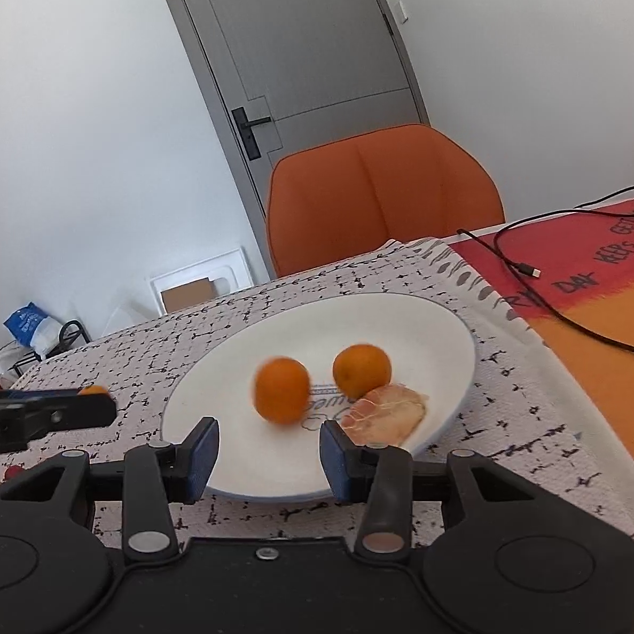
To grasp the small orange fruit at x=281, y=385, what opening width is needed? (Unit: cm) approx. 3.6 cm
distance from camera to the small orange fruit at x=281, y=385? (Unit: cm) approx. 25.1 cm
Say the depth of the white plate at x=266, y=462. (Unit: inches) approx. 9.3 in
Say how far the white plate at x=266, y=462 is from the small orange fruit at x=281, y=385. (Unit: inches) approx. 2.0 in
